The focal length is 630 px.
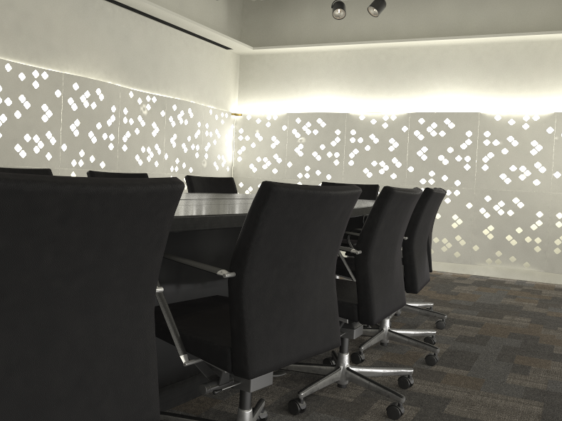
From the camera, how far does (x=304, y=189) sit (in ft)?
4.73

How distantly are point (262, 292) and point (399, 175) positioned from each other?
14.4 feet

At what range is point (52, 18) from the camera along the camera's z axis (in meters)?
4.21

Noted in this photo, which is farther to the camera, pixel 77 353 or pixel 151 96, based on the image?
pixel 151 96

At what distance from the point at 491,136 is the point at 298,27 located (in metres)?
2.19

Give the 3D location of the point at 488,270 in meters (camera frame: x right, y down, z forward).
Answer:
(1.80, 0.52, 5.54)

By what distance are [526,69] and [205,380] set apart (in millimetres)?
4311

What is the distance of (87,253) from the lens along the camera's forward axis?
98cm

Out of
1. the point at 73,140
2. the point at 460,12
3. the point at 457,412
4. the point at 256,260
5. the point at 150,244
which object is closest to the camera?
the point at 150,244

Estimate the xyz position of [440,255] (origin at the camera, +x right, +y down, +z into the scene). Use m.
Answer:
(1.39, 0.39, 5.54)

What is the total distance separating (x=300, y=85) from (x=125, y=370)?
17.7 feet

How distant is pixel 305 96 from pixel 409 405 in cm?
441

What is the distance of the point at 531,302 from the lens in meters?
4.36

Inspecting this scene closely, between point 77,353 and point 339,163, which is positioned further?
point 339,163

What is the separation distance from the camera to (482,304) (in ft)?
13.7

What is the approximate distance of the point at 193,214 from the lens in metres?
1.67

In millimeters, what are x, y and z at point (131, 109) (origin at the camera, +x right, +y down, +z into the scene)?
(-1179, -800, 4940)

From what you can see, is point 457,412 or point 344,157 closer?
point 457,412

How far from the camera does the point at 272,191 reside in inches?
54.0

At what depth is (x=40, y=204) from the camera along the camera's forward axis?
89cm

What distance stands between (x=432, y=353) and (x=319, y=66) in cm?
400

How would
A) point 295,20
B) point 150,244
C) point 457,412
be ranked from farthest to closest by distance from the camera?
point 295,20 > point 457,412 > point 150,244

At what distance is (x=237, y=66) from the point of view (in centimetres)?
650
